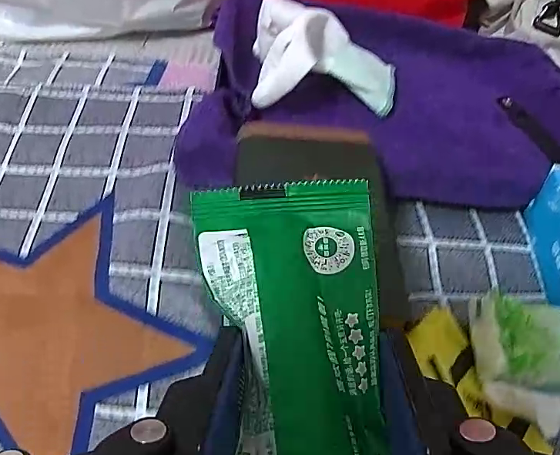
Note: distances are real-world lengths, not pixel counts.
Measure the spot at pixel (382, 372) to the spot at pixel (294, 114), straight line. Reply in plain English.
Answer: I'd say 10.9 in.
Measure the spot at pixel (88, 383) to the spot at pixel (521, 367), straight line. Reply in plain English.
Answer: I'd say 8.7 in.
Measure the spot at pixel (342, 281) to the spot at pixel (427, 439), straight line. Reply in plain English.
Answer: I'd say 1.7 in.
